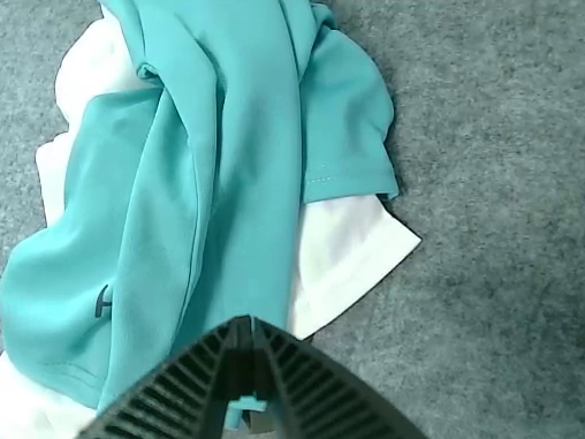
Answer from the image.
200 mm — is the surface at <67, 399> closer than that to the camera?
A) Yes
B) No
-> B
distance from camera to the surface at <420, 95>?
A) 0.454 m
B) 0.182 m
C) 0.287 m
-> C
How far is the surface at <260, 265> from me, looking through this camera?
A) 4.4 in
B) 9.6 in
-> B
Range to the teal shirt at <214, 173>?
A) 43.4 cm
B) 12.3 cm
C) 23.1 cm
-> C
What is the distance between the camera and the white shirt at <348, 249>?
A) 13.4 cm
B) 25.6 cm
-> B
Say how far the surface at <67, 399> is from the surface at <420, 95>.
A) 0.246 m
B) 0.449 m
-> A
